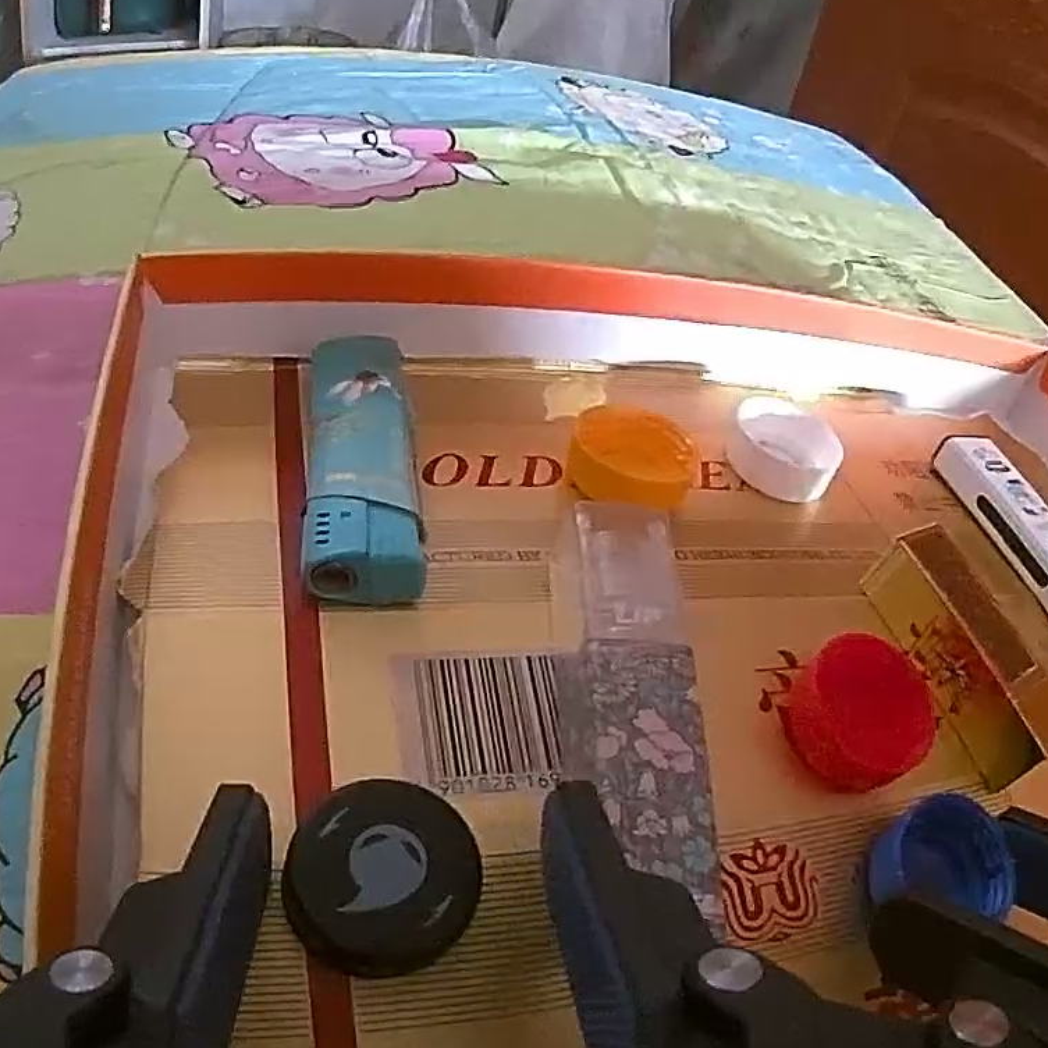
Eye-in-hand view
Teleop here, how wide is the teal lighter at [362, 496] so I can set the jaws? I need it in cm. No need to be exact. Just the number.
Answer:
2
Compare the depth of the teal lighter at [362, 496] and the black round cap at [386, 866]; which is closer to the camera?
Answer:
black round cap
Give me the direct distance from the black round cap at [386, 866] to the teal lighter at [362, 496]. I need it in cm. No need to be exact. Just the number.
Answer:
7
